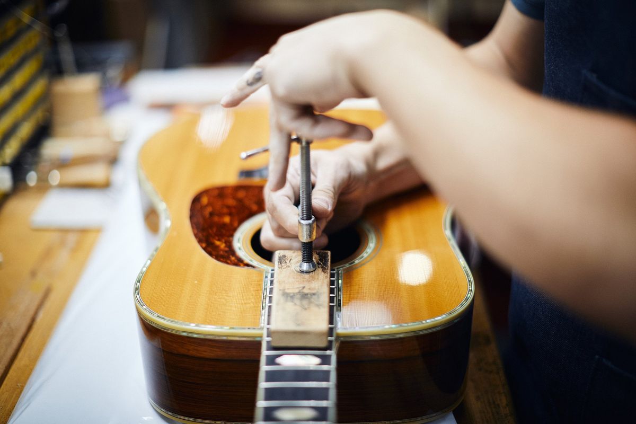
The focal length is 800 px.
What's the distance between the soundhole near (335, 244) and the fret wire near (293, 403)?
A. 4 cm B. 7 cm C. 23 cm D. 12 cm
C. 23 cm
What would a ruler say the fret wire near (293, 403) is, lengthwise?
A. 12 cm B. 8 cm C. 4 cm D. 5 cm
D. 5 cm
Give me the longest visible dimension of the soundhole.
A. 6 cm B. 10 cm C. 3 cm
B. 10 cm
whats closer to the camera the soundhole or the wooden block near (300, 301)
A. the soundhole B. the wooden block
B. the wooden block
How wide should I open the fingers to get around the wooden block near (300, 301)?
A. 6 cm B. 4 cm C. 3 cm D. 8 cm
B. 4 cm
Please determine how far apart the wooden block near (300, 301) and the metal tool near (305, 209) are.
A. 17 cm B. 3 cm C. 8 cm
C. 8 cm
